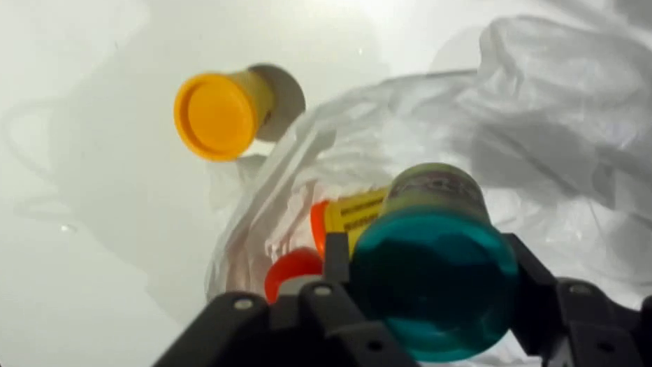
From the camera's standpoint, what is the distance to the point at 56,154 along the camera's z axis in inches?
16.09

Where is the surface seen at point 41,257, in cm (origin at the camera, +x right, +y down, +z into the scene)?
(-25.4, 6.6, 45.9)

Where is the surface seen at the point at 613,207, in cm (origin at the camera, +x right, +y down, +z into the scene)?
(15.3, 1.3, 27.2)

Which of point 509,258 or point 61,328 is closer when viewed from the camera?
point 509,258

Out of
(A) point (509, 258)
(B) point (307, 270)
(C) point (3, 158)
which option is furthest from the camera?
(C) point (3, 158)

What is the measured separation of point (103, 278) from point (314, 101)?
0.846 ft

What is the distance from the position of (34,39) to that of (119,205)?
135 millimetres

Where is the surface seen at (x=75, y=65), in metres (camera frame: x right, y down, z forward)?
(-0.181, -0.085, 0.373)

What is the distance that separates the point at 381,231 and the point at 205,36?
0.234 m

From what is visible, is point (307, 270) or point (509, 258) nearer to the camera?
point (509, 258)

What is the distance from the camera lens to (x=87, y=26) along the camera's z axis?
35.9 centimetres

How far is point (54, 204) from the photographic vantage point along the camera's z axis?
1.407ft

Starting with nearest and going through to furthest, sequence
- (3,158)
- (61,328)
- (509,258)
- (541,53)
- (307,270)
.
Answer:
1. (509,258)
2. (541,53)
3. (307,270)
4. (3,158)
5. (61,328)

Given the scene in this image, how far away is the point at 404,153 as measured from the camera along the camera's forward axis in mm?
307

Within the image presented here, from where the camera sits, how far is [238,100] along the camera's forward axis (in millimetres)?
290

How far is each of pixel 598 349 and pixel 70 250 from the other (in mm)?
444

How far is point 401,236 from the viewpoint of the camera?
153 mm

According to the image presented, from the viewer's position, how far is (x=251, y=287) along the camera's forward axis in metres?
0.361

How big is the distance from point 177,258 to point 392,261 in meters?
0.299

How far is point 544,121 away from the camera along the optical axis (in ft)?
0.822

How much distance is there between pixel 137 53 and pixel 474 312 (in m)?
0.297

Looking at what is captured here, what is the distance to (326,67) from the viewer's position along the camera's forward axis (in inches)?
12.70

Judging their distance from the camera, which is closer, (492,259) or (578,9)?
(492,259)
